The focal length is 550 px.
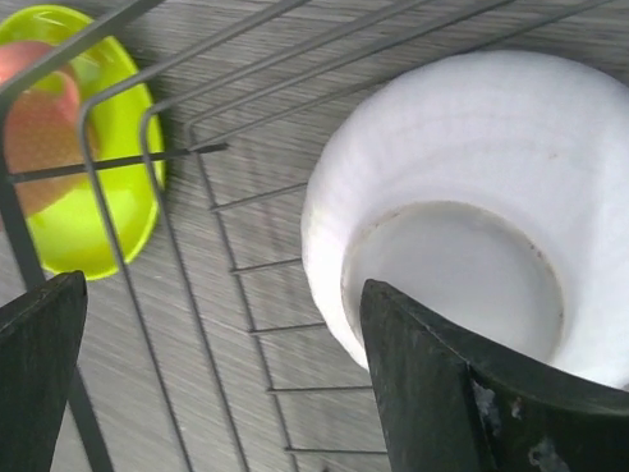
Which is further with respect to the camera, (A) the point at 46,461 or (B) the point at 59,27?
(B) the point at 59,27

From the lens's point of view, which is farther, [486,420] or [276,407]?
[276,407]

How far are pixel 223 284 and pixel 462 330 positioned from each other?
191 millimetres

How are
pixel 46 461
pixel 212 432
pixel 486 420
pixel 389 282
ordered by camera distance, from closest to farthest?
pixel 486 420, pixel 46 461, pixel 389 282, pixel 212 432

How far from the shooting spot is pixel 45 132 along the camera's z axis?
24.5 cm

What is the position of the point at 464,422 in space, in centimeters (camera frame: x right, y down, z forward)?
(2.2, 2.8, 8.9)

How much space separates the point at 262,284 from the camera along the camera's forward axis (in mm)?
275

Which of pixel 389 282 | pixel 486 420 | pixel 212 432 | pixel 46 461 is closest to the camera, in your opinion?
pixel 486 420

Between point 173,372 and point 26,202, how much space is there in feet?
0.432

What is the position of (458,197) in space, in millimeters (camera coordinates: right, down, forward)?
(32, -9, 134)

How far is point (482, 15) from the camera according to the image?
206mm

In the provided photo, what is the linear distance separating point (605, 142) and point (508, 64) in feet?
0.100

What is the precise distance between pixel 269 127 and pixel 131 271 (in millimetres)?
126

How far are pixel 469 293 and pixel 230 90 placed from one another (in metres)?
0.163

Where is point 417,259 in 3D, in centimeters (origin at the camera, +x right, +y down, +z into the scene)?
(2.3, 0.5, 13.5)

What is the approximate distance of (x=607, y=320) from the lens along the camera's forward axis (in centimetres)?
13.4

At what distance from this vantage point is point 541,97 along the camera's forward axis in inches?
5.40

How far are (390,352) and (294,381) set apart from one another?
166 millimetres

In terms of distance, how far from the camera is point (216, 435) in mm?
317

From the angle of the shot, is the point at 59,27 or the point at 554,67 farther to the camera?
the point at 59,27

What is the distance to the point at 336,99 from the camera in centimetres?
23.4

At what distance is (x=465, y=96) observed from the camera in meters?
0.144

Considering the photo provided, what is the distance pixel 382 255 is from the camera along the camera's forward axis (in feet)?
0.463
